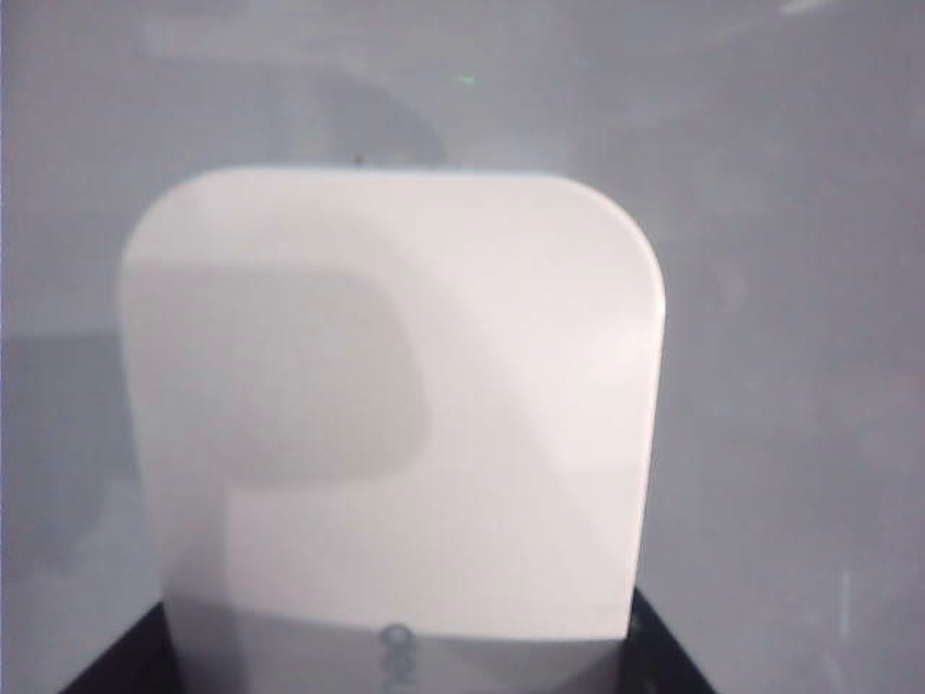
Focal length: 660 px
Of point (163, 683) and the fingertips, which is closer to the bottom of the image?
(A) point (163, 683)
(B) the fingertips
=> (A) point (163, 683)
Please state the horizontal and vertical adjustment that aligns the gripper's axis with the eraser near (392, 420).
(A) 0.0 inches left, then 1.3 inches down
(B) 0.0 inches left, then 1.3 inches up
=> (B) 0.0 inches left, then 1.3 inches up
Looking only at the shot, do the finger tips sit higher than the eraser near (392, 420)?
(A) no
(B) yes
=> (A) no
